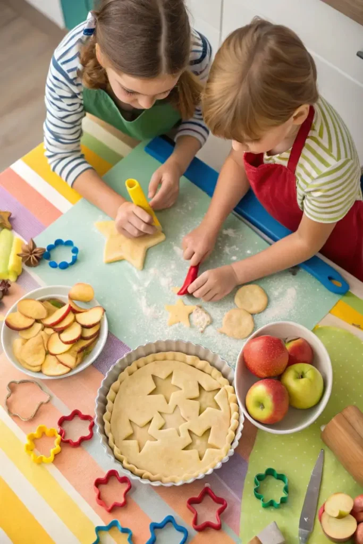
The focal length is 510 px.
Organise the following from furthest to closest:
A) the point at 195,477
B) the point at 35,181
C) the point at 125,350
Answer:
the point at 35,181 > the point at 125,350 > the point at 195,477

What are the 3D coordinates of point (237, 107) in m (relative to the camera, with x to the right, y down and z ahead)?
(0.08, -0.25, 0.78)

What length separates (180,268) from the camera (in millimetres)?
1134

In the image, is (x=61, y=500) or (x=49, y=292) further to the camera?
(x=49, y=292)

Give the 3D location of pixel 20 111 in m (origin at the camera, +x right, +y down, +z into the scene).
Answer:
(-0.65, -0.65, 2.09)

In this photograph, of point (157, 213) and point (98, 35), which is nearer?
point (98, 35)

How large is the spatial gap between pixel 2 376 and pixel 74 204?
43cm

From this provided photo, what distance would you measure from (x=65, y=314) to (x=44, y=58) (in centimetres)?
158

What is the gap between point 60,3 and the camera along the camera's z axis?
202 cm

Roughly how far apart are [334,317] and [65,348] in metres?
0.55

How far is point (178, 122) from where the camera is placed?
1.36 meters

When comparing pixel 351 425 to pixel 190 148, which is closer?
pixel 351 425

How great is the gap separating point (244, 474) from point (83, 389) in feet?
1.14

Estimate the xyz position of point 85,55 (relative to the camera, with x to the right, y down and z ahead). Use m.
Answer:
(-0.20, -0.44, 1.05)

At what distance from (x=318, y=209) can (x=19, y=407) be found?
0.69 m

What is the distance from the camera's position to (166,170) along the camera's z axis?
1.20 m

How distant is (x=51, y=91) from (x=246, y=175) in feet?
1.57

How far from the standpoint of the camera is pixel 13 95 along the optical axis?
6.97ft

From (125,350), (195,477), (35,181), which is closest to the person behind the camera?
(195,477)

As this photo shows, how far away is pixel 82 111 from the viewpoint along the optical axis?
1.21 meters

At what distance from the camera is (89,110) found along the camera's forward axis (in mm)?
1276

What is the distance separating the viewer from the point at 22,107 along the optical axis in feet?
6.87

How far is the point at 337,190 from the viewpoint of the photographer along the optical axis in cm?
97
